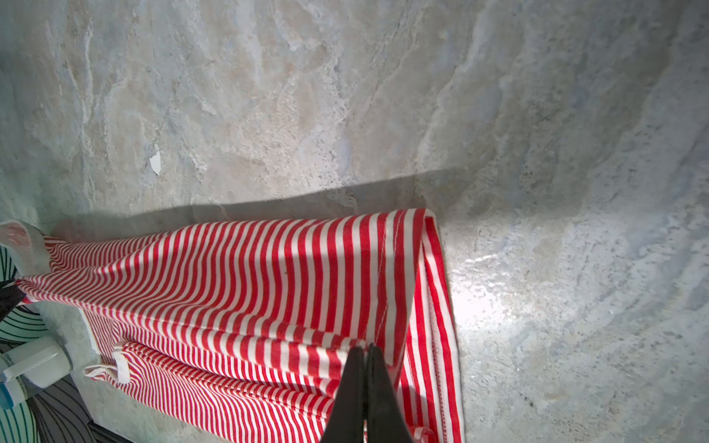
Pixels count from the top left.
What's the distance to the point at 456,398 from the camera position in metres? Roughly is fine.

It's about 0.14 m away.

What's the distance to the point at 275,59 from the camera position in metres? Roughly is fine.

It's about 0.14 m away.

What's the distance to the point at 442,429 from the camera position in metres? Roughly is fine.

It's about 0.15 m away.

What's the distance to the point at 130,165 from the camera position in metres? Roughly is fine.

It's about 0.22 m away.

